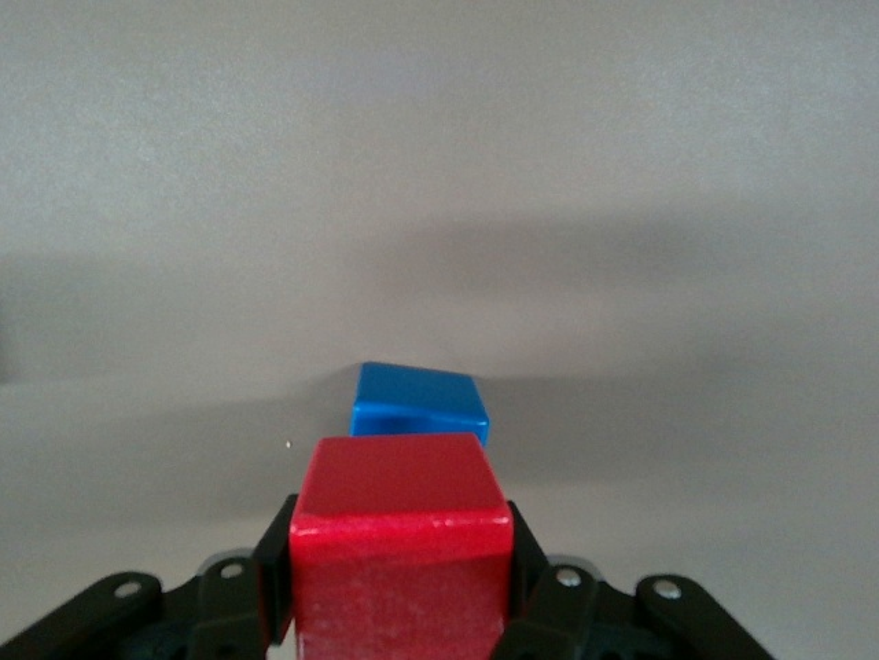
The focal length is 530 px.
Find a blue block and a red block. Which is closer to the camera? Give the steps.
Blue block: pixel (401, 399), depth ≈ 19.8 cm
Red block: pixel (401, 525), depth ≈ 12.1 cm
Depths: 12.1 < 19.8
Answer: red block
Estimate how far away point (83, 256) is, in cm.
21.0
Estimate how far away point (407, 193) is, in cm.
21.3
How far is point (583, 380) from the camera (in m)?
0.238
